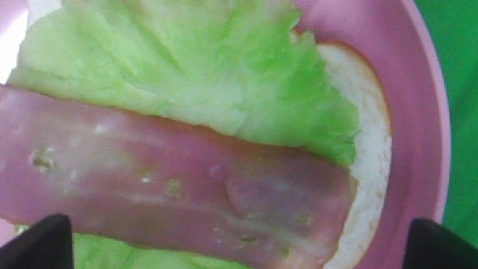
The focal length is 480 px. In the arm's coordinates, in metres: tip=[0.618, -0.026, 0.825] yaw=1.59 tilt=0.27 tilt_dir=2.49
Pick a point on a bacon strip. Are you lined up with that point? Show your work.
Bacon strip: at (146, 181)
Spot straight below the gripper: (218, 206)
Error right in the image ≈ -0.023 m
Error up in the image ≈ 0.008 m
Image right, in the arm's axes = (cos(yaw), sin(yaw)) = (cos(1.59), sin(1.59)) = (-0.019, 1.000)
Image up, in the arm's axes = (-sin(yaw), cos(yaw)) = (-1.000, -0.019)
Move = error right × image right + error up × image up = -0.023 × (-0.019, 1.000) + 0.008 × (-1.000, -0.019) = (-0.008, -0.023) m
New position = tip + move = (0.618, -0.026) + (-0.008, -0.023) = (0.610, -0.049) m
Length of the move = √((-0.008)² + (-0.023)²) = 0.024 m
Lined up (within 0.02 m)? 0.024 ≥ 0.02, so no
